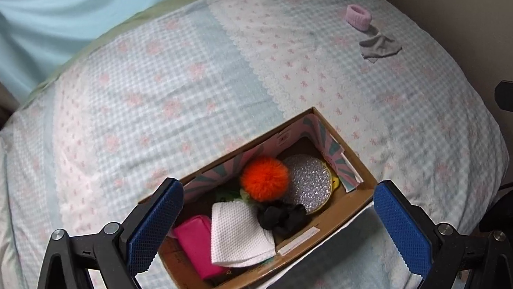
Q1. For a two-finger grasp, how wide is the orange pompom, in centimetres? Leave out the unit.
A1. 7.1

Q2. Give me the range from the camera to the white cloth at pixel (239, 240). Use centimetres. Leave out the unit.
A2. 29.9

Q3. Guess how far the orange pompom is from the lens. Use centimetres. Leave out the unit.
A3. 32.1

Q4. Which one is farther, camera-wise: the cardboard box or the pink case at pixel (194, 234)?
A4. cardboard box

